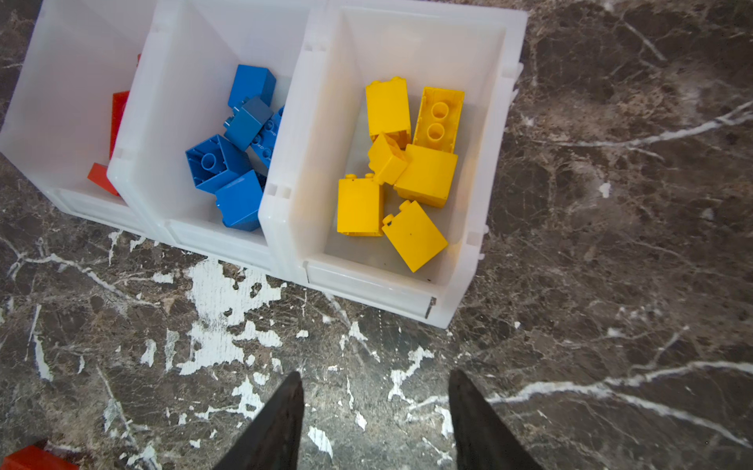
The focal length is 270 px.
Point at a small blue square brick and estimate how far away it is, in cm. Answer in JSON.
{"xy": [218, 162], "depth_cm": 21.3}
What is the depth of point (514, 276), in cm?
20.9
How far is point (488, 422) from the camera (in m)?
0.069
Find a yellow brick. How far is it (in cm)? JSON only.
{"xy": [414, 235], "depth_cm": 19.0}
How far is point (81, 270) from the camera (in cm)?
27.6
